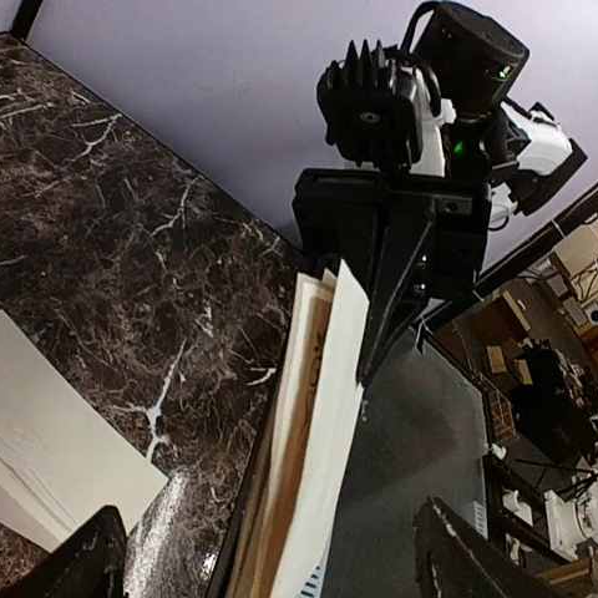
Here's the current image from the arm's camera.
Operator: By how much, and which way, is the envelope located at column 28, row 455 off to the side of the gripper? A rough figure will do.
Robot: left by 7 inches
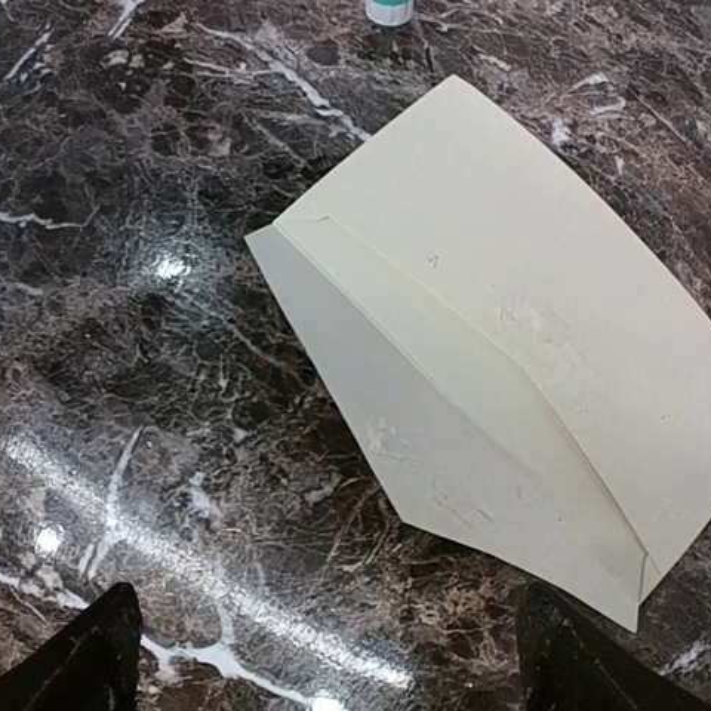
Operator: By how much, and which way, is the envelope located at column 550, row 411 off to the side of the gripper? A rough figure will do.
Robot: right by 3 inches
